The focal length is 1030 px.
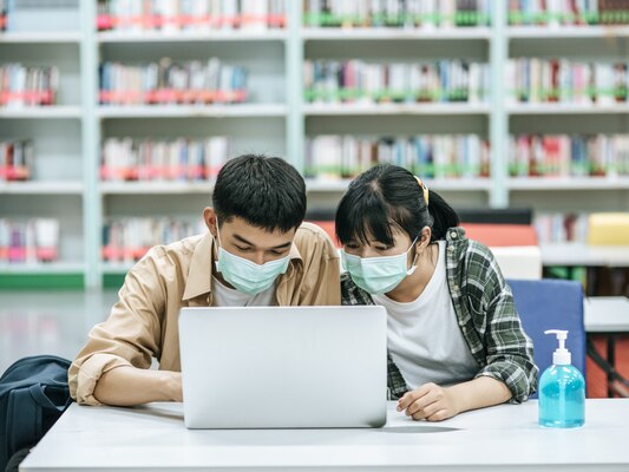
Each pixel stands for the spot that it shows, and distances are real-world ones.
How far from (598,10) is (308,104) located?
209cm

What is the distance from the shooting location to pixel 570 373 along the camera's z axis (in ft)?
5.27

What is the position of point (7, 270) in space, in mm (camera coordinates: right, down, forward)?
(-2184, 248, 7301)

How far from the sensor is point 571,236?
714cm

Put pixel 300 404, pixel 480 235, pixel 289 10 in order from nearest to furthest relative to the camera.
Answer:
pixel 300 404
pixel 480 235
pixel 289 10

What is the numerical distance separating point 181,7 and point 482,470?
6171 millimetres

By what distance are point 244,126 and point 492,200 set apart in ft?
6.15

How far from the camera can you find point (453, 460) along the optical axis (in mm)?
1395

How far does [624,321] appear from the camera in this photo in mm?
3009

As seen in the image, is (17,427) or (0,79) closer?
(17,427)

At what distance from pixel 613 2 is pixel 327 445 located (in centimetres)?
620

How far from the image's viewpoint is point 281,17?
23.4 feet

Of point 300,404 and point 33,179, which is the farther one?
point 33,179

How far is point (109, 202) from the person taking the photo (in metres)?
7.54

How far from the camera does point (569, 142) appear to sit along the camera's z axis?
23.1 feet

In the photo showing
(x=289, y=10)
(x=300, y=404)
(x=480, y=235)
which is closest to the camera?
(x=300, y=404)

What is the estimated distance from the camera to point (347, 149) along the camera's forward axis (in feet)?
23.2

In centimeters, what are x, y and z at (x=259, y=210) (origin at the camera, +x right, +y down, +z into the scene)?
(-10, -5, 185)

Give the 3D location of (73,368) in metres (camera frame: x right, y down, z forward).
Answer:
(-0.43, 0.24, 1.82)

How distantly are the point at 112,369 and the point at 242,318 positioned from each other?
379 mm

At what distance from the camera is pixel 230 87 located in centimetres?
719

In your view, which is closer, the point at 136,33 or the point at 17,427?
the point at 17,427

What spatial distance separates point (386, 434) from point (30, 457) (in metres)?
0.52
